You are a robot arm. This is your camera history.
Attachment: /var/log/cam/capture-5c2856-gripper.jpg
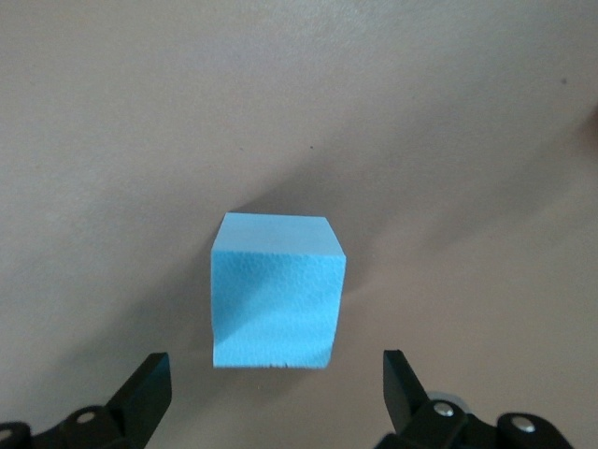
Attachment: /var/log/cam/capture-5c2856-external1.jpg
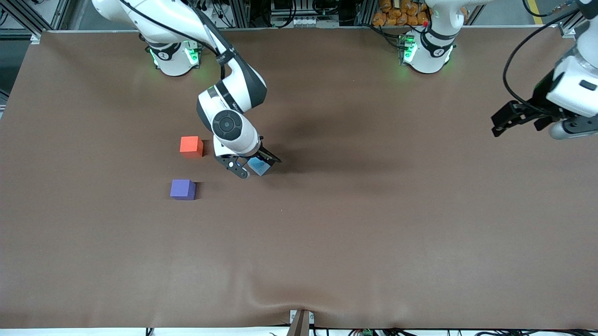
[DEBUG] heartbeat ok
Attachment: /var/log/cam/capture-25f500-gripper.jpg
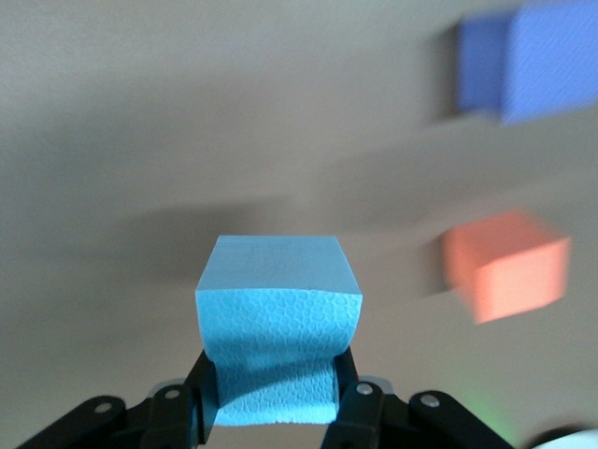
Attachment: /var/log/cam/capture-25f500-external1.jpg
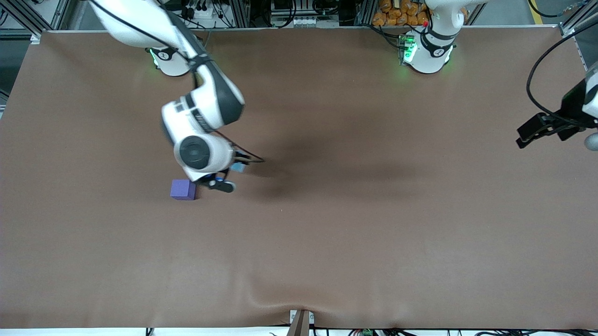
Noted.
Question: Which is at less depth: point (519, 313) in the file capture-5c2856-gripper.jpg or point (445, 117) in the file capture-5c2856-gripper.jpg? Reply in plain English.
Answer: Looking at point (519, 313) in the file capture-5c2856-gripper.jpg and point (445, 117) in the file capture-5c2856-gripper.jpg, the camera sits closer to point (445, 117) in the file capture-5c2856-gripper.jpg.

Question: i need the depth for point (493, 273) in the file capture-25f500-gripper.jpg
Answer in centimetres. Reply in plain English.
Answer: Measured from the camera, point (493, 273) in the file capture-25f500-gripper.jpg is 28 cm away.

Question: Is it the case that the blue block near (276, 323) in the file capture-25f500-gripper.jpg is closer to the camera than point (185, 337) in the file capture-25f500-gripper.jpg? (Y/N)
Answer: Y

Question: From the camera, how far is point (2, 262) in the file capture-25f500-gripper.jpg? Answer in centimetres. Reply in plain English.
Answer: The estimated depth of point (2, 262) in the file capture-25f500-gripper.jpg from the camera is 30 cm.

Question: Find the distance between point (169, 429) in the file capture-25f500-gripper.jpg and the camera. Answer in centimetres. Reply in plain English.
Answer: Point (169, 429) in the file capture-25f500-gripper.jpg lies at roughly 9 cm from the camera.

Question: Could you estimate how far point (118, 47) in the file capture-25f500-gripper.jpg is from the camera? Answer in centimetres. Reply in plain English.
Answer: Point (118, 47) in the file capture-25f500-gripper.jpg lies at roughly 23 cm from the camera.

